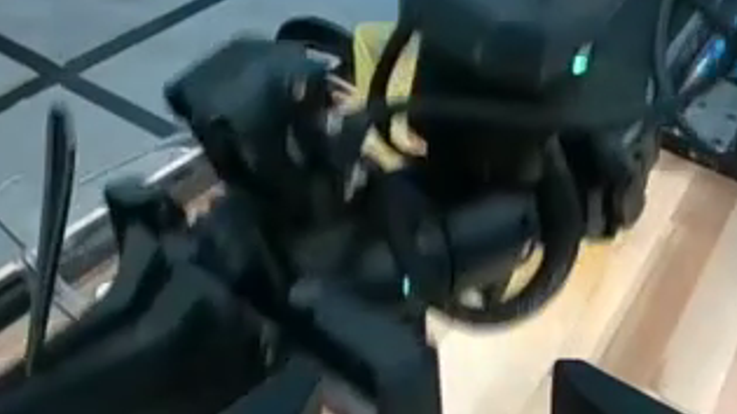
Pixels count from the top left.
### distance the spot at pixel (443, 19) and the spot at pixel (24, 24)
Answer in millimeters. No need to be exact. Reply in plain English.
My estimate is 2515 millimetres.

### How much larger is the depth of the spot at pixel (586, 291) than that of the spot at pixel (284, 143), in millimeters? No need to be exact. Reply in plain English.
Approximately 357 millimetres.

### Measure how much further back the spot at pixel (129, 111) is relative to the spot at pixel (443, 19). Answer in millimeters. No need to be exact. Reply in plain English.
The spot at pixel (129, 111) sits 1901 millimetres further back.

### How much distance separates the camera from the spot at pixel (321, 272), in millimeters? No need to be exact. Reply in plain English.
Somewhere near 218 millimetres.

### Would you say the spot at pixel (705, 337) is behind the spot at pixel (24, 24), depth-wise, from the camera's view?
no

